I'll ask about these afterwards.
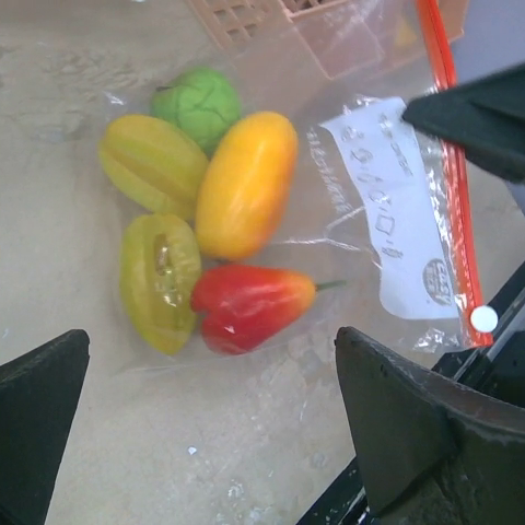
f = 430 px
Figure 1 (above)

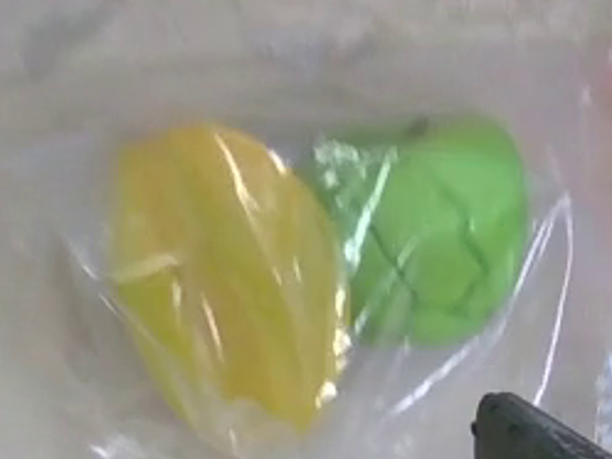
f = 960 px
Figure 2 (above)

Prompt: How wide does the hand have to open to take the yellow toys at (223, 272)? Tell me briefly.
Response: 6.0 centimetres

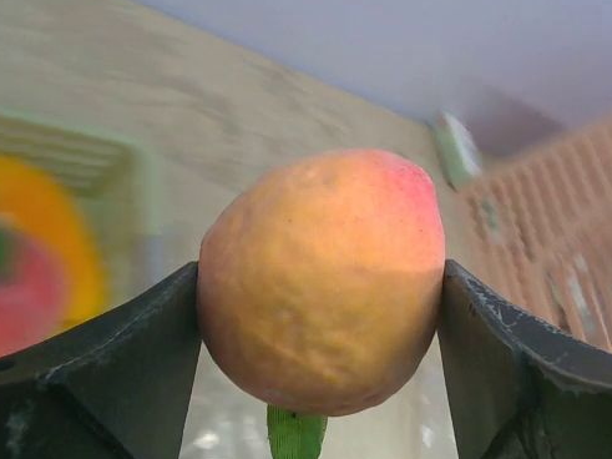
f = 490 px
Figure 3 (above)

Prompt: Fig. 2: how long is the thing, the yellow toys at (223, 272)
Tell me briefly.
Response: Around 8.7 centimetres long.

